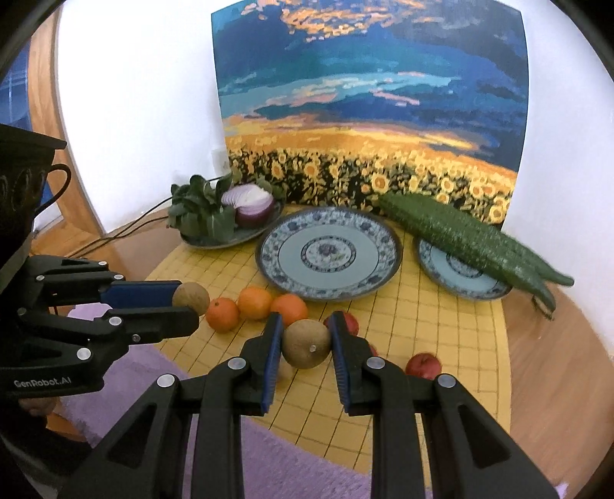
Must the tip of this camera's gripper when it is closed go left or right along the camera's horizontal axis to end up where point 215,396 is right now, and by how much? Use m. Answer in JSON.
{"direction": "left", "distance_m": 0.030}

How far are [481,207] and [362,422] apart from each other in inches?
12.96

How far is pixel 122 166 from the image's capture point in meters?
0.374

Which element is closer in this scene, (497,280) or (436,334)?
(436,334)

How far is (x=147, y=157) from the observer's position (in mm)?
395

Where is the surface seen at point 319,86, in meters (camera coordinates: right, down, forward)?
(0.017, -0.239, 0.269)

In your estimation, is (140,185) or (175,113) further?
(140,185)

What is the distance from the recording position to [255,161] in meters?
0.384

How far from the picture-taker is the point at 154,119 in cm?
35.4

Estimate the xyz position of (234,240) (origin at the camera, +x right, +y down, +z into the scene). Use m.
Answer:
(-0.098, -0.022, 0.303)

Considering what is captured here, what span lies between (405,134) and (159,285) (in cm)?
32.5

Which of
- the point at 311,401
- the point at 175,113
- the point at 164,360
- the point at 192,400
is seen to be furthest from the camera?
the point at 175,113

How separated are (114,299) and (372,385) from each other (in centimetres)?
14.6

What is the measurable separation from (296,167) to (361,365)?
345mm

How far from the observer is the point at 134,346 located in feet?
0.631

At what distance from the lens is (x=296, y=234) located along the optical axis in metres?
0.322

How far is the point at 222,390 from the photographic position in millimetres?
63

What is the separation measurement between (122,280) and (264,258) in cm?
17.6

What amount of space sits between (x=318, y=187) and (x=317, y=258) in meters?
0.147

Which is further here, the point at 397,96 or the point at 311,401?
the point at 397,96

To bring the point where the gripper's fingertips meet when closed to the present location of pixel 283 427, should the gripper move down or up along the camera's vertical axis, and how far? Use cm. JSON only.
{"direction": "down", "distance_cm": 9.4}

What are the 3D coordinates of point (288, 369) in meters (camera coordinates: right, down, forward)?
(-0.017, 0.096, 0.186)

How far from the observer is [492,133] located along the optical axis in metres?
0.211

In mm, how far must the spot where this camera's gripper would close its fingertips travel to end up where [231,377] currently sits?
66

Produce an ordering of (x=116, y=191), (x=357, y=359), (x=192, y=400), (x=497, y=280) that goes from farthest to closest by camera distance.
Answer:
(x=116, y=191)
(x=497, y=280)
(x=357, y=359)
(x=192, y=400)

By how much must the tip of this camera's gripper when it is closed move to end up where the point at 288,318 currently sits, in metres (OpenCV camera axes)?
(-0.017, 0.016, 0.067)

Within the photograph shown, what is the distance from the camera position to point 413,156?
0.285 m
